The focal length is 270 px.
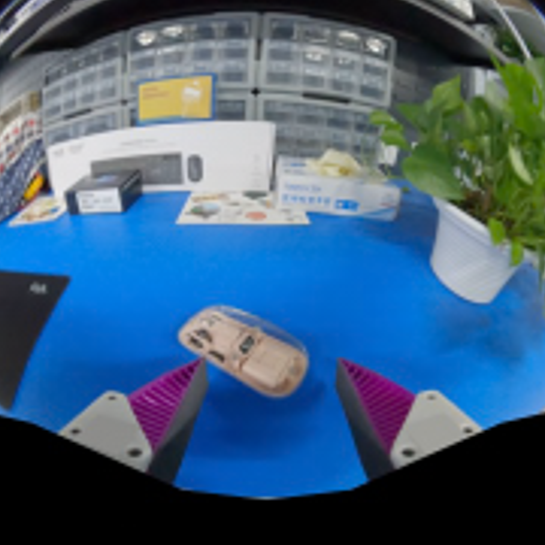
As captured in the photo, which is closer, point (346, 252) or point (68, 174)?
point (346, 252)

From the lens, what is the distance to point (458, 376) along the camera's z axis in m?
0.20

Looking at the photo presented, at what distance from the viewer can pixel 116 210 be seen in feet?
1.35

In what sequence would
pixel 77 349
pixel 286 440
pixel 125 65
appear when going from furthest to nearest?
1. pixel 125 65
2. pixel 77 349
3. pixel 286 440

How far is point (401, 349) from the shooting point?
0.23 meters

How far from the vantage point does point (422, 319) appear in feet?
0.86

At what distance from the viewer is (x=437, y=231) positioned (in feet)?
1.07

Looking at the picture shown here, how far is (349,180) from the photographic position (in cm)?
41.8

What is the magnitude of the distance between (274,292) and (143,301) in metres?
0.14

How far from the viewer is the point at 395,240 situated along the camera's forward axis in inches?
15.66

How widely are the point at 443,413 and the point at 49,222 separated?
62.7 cm

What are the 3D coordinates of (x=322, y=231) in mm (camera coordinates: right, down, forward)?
(77, -63, 401)

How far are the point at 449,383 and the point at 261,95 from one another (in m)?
0.55

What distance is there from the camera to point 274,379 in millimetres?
191

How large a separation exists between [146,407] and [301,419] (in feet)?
0.40

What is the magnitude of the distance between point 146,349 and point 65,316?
119 millimetres

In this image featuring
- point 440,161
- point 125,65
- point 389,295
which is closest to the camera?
point 440,161

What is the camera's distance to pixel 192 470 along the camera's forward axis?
134 mm

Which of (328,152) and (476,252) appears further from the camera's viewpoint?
(328,152)

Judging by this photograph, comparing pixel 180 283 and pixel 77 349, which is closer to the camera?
pixel 77 349

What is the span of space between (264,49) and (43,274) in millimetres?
545

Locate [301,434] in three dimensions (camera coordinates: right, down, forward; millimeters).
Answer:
(21, 117, 165)

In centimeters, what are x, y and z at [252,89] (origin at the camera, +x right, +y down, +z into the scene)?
(-3.7, -35.8, 42.9)
